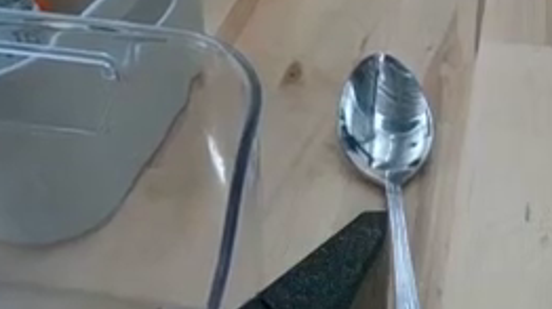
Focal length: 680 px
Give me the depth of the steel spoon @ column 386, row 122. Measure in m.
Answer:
The steel spoon @ column 386, row 122 sits about 0.269 meters away.
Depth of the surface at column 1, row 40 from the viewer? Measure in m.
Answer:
Roughly 0.226 meters.
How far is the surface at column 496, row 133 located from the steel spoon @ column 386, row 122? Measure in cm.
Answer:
Looks like 5.0 centimeters.
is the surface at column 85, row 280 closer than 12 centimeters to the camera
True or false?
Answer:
false
